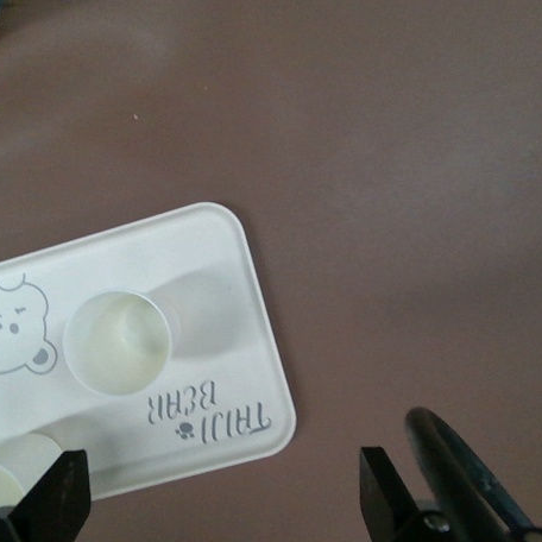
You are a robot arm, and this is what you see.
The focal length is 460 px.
1. How far in front of the end effector tip, along its axis, is the tray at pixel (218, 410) (inches)?
About 9.0 inches along the axis.
2. How big is the sideways gap from the hand to the tray, and which way (inches)?
Looks like 0.7 inches to the left.
